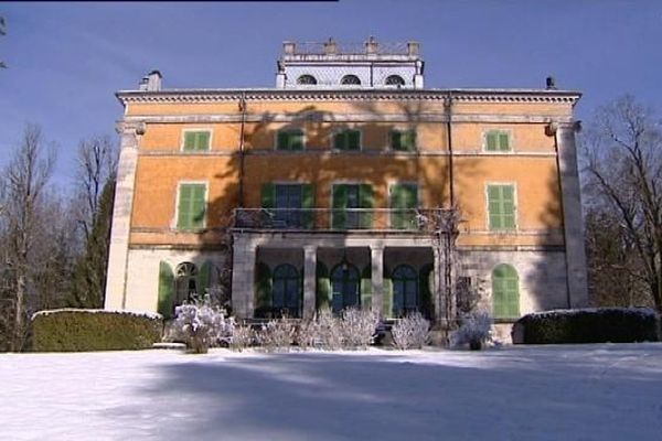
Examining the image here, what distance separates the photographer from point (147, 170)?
25000 mm

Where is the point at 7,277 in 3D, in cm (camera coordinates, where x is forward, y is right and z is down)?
(2867, -1436, 252)

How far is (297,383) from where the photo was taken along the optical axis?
893 centimetres

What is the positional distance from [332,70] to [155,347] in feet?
70.5

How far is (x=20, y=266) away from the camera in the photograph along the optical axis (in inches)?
1090

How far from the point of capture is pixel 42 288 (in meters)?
30.7

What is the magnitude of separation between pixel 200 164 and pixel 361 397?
18.5 m

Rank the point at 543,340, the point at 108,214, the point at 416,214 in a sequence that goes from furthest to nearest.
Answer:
the point at 108,214
the point at 416,214
the point at 543,340

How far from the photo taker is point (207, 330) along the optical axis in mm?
14648

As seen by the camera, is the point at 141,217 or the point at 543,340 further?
the point at 141,217

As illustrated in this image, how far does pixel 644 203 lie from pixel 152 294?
21277 millimetres

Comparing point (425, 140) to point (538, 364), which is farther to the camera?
point (425, 140)

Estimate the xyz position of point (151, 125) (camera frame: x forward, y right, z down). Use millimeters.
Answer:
(25438, -7056, -3756)

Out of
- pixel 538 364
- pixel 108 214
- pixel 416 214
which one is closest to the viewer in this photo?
pixel 538 364

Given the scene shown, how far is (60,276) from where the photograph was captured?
102ft

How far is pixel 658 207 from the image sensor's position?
28.3m

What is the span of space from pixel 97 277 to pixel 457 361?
20.2m

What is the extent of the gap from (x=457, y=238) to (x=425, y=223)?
160cm

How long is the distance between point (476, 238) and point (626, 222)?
36.0 ft

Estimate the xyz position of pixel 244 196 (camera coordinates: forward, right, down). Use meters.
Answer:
(24.48, -3.28, -0.90)

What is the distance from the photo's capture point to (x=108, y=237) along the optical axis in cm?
2795

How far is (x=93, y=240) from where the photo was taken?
28.2m
